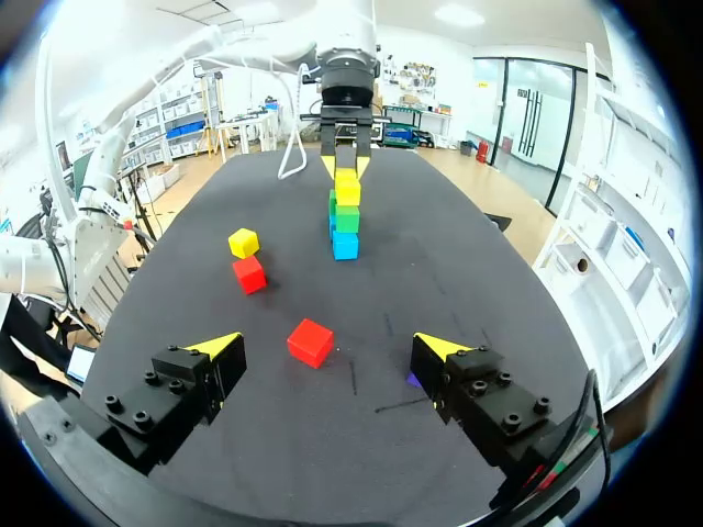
| estimated 3D distance, the surface at (216, 306) to the surface at (380, 232) | 10.4 inches |
| estimated 3D distance, the surface at (216, 186) to the surface at (415, 121) | 180.2 inches |
| estimated 3D distance, the surface at (218, 82) to the surface at (159, 202) | 105.4 inches |
| distance camera to the surface at (216, 186) | 20.9 inches |
| closest between the surface at (415, 121) and the surface at (159, 202) | the surface at (159, 202) |
| the surface at (309, 276) distance from lens | 11.5 inches |
| further back: the surface at (216, 306) or the surface at (380, 232) | the surface at (380, 232) |
